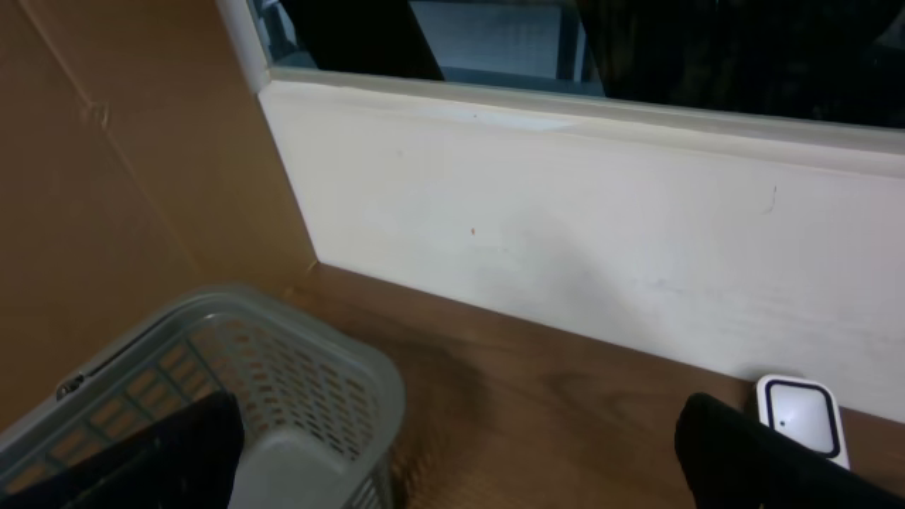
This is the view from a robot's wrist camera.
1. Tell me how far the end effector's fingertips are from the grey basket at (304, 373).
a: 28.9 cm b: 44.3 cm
b
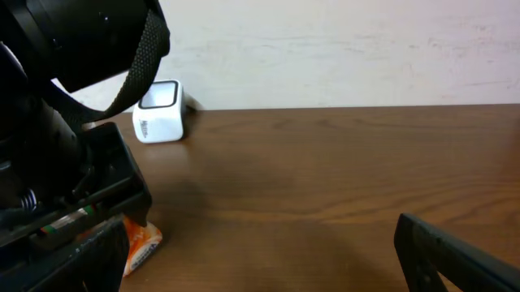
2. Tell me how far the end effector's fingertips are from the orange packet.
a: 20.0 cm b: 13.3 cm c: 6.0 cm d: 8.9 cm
a
